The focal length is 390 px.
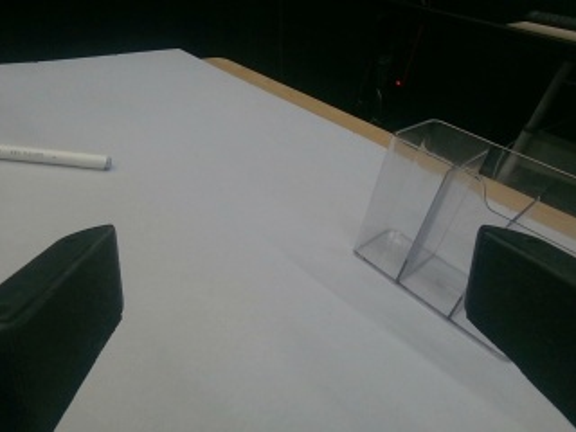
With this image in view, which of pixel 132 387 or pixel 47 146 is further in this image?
pixel 47 146

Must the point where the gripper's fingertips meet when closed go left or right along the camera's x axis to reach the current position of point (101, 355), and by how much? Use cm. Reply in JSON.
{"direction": "left", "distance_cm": 9.8}

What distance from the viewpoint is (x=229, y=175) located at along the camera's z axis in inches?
14.93

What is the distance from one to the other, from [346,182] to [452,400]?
0.756 ft

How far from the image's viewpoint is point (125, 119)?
440 mm

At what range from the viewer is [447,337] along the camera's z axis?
0.263 metres

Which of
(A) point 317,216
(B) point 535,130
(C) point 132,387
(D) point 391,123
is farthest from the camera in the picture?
(D) point 391,123

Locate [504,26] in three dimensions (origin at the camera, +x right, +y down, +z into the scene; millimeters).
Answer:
(635, -561, 1210)

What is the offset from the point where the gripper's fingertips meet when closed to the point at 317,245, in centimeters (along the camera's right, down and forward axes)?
(2.5, 1.7, 20.3)

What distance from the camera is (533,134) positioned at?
1.570 meters

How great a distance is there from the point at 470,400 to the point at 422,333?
0.151ft

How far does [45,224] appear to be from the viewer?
273 mm

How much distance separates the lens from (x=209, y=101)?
20.83 inches

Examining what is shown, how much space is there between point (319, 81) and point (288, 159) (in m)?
1.376

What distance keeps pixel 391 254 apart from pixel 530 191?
0.094 meters

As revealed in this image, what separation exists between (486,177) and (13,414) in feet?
0.939

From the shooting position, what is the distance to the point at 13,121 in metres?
0.388

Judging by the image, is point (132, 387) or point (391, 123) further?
point (391, 123)

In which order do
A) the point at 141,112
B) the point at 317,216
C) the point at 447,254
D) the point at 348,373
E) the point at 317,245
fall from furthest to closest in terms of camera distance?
the point at 141,112, the point at 317,216, the point at 317,245, the point at 447,254, the point at 348,373

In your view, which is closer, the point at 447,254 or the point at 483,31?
the point at 447,254

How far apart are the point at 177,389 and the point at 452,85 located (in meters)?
2.020

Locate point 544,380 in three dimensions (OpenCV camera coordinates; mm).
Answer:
(48, 31, 78)

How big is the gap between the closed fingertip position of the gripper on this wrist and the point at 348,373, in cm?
14.4

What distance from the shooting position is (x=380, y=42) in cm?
190.5

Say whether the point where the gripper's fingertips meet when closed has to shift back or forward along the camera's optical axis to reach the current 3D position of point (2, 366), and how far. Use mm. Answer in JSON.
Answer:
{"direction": "back", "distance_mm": 62}

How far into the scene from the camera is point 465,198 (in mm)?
237

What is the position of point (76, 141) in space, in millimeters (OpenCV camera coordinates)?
(-215, -76, 379)
